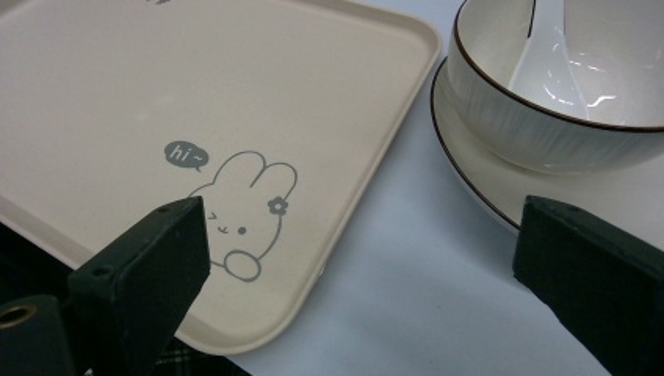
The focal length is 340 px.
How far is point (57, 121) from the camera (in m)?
0.229
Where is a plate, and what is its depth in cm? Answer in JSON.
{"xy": [500, 195], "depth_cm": 17.8}
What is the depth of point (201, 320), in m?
0.155
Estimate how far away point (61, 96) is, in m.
0.242
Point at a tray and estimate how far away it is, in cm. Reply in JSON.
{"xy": [235, 86], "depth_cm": 23.8}
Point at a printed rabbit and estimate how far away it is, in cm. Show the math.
Location: (243, 215)
Opposite edges: (216, 265), (259, 153)
Apparent span = sqrt((259 - 216)**2 + (265 - 153)**2) = 120 px
Physical span ~ 7.0 cm
Distance = focal length * physical span / apparent span = 340 * 7.0 / 120 = 19.8 cm
